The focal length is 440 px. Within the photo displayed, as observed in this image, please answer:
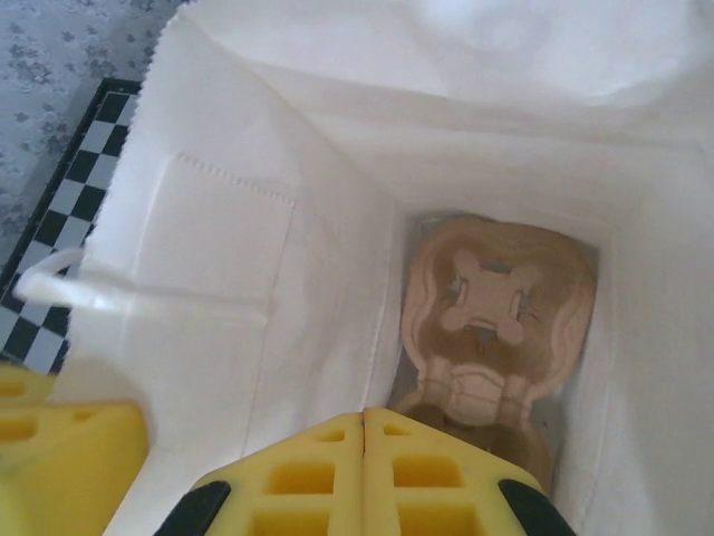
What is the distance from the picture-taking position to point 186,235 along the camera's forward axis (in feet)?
0.38

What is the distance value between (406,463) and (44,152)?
2.133 ft

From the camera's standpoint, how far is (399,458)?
7.1 cm

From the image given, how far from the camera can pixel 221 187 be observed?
0.403 feet

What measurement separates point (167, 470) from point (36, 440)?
0.04m

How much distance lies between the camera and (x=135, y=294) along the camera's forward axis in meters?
0.10

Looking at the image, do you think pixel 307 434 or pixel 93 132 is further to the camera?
pixel 93 132

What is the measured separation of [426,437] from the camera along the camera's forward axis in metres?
0.08

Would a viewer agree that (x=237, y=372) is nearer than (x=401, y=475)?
No

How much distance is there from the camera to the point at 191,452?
0.12 meters

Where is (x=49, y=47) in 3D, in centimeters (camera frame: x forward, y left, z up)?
(52.1, 37.3, 26.7)

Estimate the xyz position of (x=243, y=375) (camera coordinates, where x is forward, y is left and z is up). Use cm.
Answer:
(13.5, 3.6, -3.3)

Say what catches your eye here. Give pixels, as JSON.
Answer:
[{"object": "cup carrier", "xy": [491, 306]}]

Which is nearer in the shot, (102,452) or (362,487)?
(362,487)

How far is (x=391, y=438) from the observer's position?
0.08 metres

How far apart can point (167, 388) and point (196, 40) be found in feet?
0.29

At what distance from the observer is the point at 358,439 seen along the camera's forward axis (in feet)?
0.25

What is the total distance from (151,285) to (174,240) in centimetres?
1.3
